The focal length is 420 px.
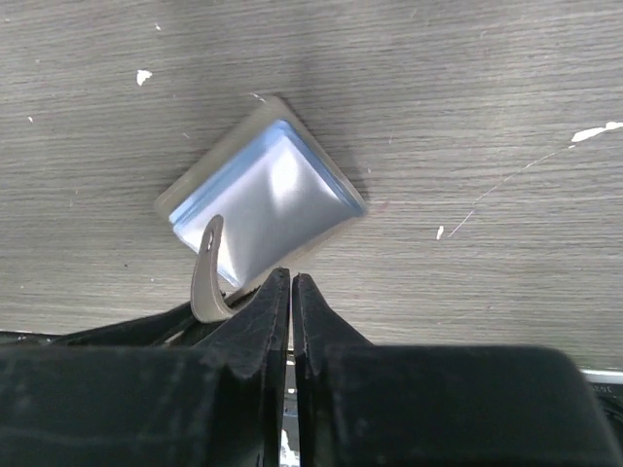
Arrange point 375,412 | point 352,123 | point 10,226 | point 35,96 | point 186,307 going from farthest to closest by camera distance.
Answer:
point 10,226, point 35,96, point 352,123, point 186,307, point 375,412

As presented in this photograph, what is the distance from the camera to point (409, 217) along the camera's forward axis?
0.786 feet

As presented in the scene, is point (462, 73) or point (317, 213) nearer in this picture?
point (462, 73)

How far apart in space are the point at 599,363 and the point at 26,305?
41.1 cm

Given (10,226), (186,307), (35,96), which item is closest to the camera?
(186,307)

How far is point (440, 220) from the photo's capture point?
23.7 cm

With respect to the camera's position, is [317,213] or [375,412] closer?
[375,412]

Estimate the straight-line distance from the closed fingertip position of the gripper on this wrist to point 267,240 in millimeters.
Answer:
101

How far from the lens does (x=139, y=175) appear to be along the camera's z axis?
10.00 inches

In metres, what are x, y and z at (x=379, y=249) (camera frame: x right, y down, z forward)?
(0.040, 0.010, 0.252)

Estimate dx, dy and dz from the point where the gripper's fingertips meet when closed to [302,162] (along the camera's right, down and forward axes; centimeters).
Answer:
(0.3, -5.5, 7.7)

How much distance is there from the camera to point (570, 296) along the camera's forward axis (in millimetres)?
247

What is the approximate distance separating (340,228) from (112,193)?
0.478 ft

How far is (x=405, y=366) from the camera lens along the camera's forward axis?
34 mm

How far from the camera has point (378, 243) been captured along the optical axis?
25.0 cm

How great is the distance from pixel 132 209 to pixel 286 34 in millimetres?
145

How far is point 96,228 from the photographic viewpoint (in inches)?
10.94

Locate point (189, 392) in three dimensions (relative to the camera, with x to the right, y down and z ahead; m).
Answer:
(-0.011, 0.015, 0.038)

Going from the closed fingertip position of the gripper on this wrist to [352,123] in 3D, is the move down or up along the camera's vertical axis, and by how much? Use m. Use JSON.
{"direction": "up", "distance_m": 0.075}

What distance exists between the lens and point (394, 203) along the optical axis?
23.7 centimetres

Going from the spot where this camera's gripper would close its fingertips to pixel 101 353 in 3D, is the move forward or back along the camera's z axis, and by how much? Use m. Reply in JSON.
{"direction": "back", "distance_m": 0.116}

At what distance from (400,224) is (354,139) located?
0.056 metres

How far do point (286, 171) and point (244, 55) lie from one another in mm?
62

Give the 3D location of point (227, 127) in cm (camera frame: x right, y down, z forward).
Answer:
(-4.7, -5.8, 23.1)

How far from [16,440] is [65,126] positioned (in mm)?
263

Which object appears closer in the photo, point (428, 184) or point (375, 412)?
point (375, 412)

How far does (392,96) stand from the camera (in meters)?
0.211
